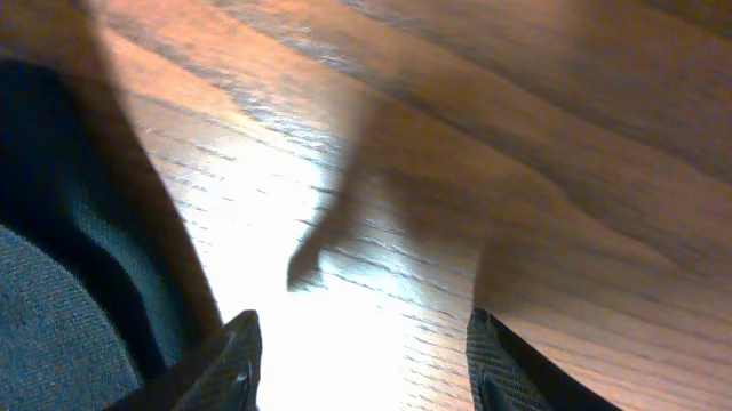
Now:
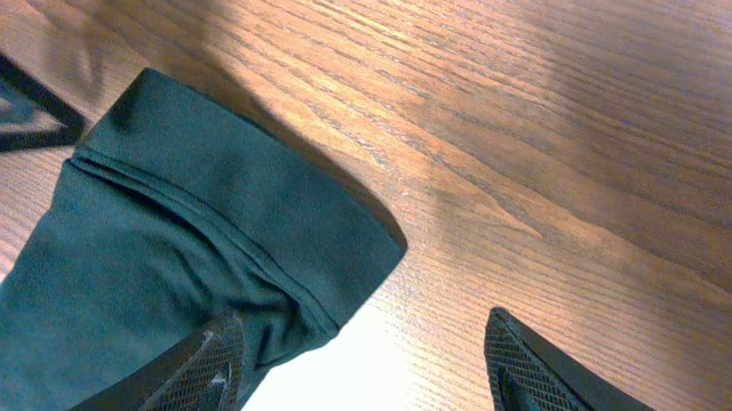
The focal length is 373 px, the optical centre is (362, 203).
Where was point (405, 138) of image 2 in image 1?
[310, 41]
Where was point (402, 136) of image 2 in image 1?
[300, 36]
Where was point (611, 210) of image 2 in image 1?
out of view
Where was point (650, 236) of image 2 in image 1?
out of view
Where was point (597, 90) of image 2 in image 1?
out of view
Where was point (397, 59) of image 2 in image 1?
out of view
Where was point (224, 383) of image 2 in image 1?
on the gripper
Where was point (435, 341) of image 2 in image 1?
out of view
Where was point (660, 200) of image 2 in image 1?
out of view
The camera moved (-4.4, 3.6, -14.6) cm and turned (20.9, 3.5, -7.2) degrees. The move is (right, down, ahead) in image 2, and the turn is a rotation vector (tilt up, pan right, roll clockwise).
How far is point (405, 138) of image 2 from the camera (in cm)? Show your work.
Same point in image 1: (310, 41)
Lens distortion: small
Without the rotation = (310, 41) rotated by (-20.9, -3.5, 7.2) degrees = (303, 179)
Shift in x = 303 - 405 = -102 px
Pixels from centre = 303 - 362 = -59 px
Depth = (focal length * move right - pixels from centre * move ahead) / shift = (373 * (-4.4) - (-59) * (-14.6)) / (-102) = (-1641.2 - 861.4) / (-102) = -2502.6 / (-102) = 24.5 cm
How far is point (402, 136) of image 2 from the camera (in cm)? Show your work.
Same point in image 1: (300, 36)
Lens distortion: small
Without the rotation = (300, 36) rotated by (-20.9, -3.5, 7.2) degrees = (294, 174)
Shift in x = 294 - 402 = -108 px
Pixels from centre = 294 - 362 = -68 px
Depth = (focal length * move right - pixels from centre * move ahead) / shift = (373 * (-4.4) - (-68) * (-14.6)) / (-108) = (-1641.2 - 992.8) / (-108) = -2634 / (-108) = 24.4 cm
